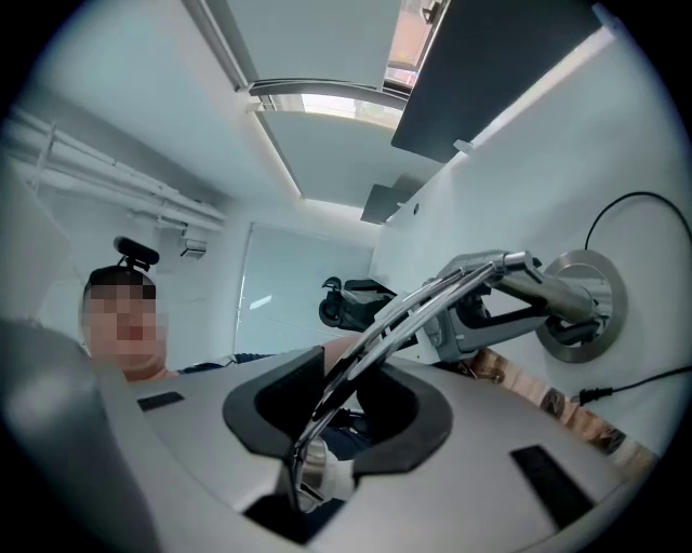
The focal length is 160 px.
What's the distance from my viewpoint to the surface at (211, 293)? It's about 1.98 m away.
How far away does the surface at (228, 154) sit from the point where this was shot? It's roughly 0.87 m from the lens.
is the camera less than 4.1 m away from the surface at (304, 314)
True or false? True.
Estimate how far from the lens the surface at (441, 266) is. I'd estimate 0.52 m.
